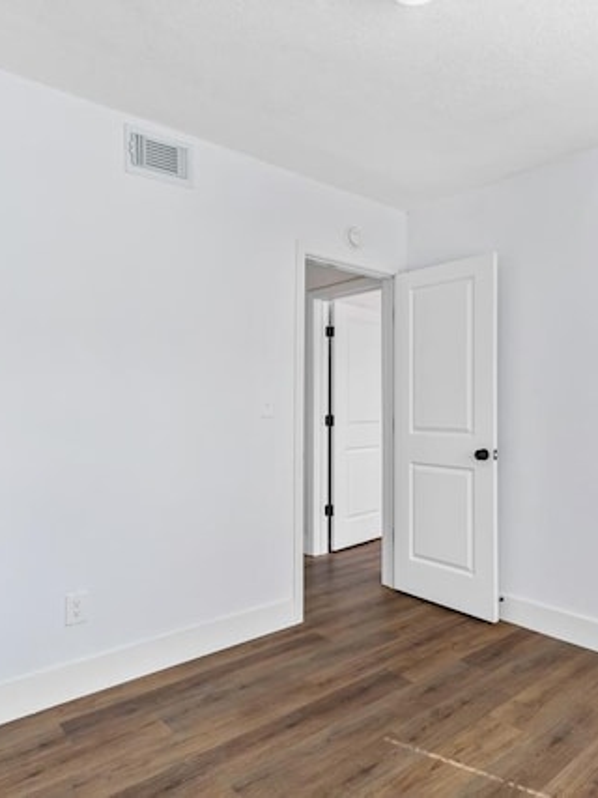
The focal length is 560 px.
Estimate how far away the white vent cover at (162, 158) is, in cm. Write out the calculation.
Edge pixels: (125, 145), (191, 167)
True size: about 33.2 cm
Apparent size = sqrt((191 - 125)^2 + (167 - 145)^2) = 70 px
Distance = focal length * true size / apparent size = 560 * 33.2 / 70 = 265.6 cm
